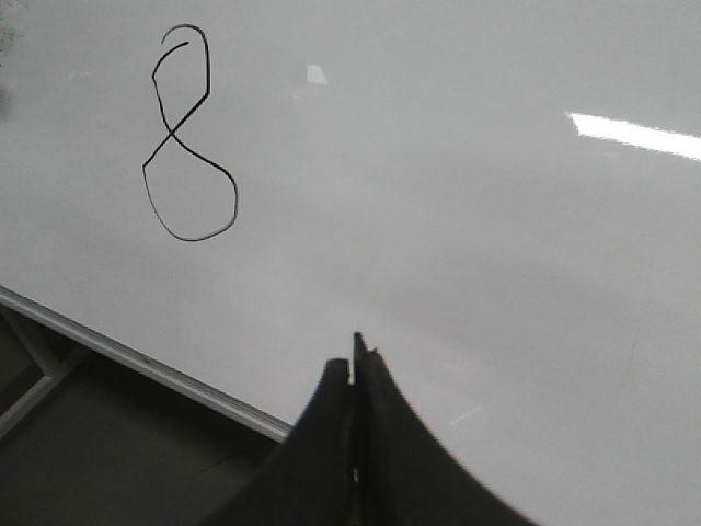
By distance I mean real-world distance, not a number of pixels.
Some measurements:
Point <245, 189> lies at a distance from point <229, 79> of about 84mm.
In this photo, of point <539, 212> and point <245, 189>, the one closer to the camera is point <539, 212>.
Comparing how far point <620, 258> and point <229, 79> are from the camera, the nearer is point <620, 258>.
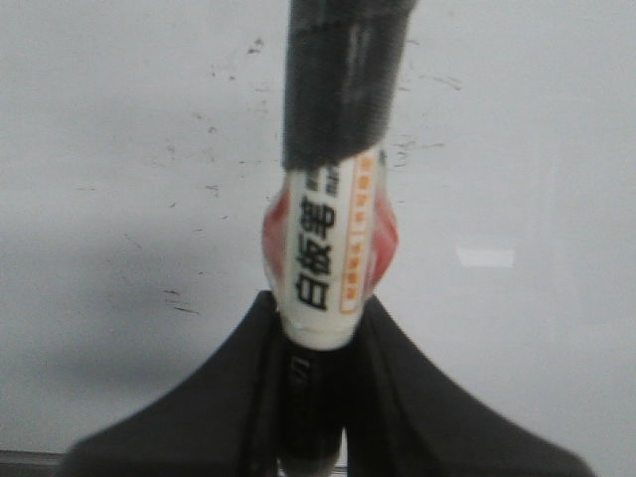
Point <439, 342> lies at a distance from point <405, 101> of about 148mm.
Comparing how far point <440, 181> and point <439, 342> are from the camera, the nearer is point <440, 181>.
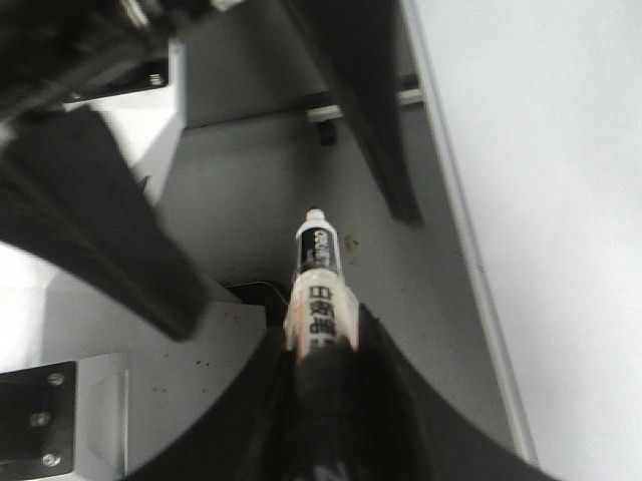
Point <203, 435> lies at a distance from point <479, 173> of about 407mm.
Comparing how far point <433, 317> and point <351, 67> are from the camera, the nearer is point <351, 67>.
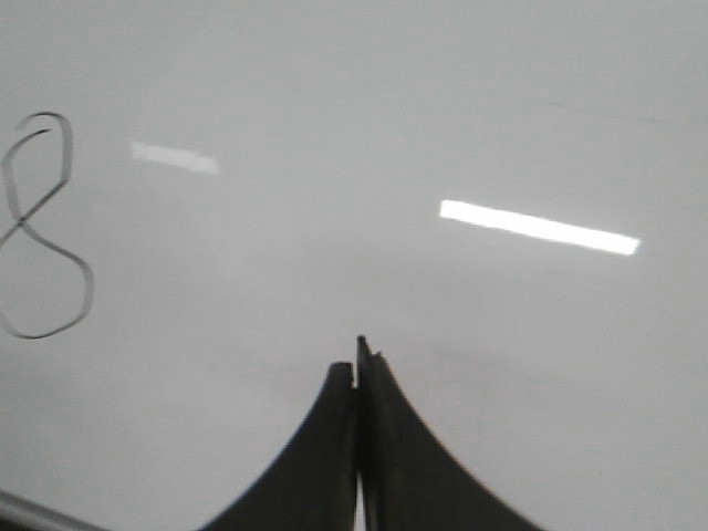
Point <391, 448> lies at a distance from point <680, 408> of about 305mm.
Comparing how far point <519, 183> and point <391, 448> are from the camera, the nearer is point <391, 448>.
